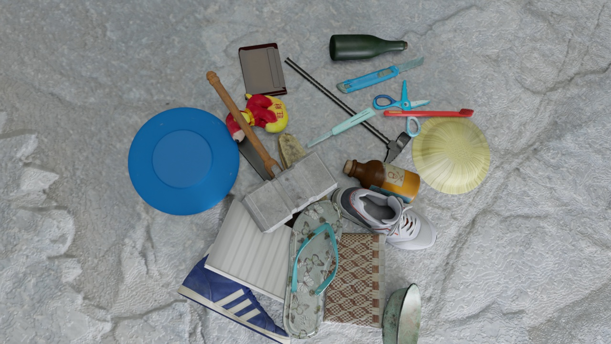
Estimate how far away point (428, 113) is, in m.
0.967
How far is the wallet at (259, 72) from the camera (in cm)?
95.1
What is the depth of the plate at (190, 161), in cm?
88.6
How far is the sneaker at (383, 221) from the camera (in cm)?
87.9
